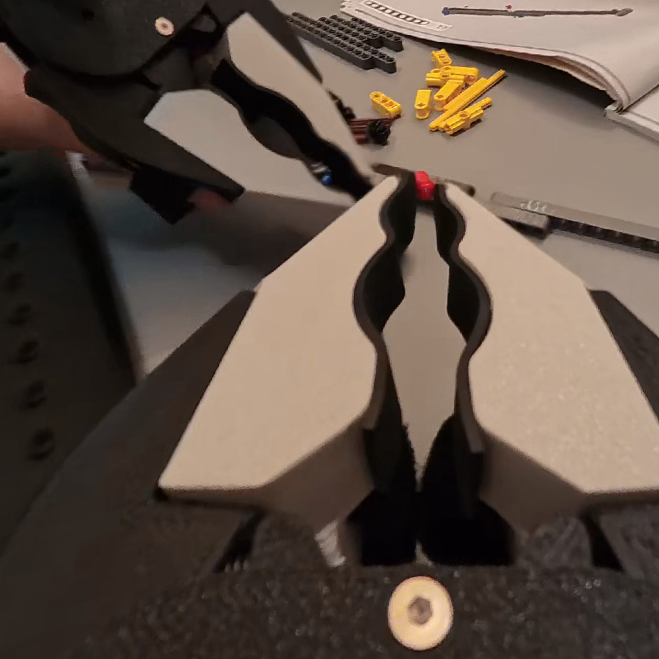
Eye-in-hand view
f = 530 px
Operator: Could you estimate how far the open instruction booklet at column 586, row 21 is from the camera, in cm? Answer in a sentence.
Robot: That's 30.1 centimeters.
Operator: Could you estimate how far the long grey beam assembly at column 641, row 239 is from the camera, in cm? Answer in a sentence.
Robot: That's 20.4 centimeters.
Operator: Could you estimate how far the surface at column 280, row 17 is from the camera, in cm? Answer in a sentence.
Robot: That's 21.1 centimeters.
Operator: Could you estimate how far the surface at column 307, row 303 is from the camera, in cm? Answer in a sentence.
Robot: That's 9.5 centimeters.
